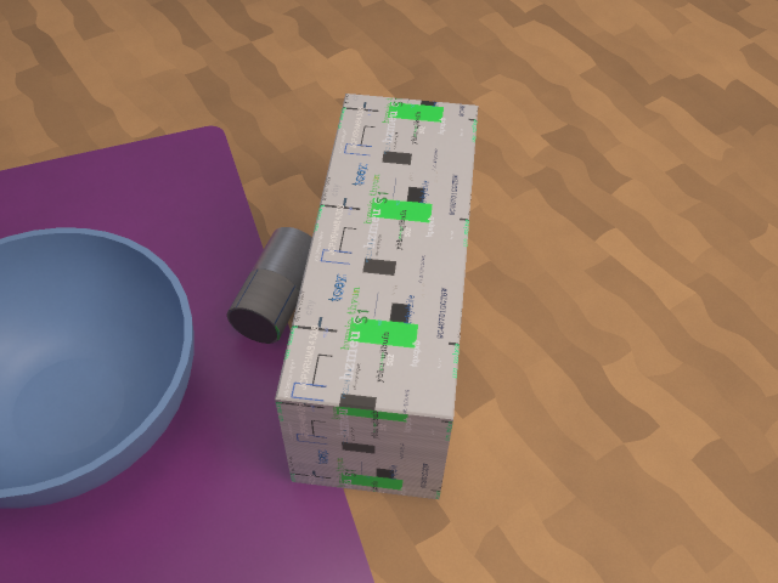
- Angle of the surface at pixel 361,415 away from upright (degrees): 0
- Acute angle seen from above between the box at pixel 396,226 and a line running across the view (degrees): 83
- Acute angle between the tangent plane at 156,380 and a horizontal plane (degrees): 40
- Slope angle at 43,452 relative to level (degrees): 4
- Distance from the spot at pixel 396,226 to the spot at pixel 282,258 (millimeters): 71
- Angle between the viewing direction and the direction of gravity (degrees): 36
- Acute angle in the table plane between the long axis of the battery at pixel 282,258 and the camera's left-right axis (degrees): 71
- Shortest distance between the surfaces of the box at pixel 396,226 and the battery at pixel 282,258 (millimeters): 6
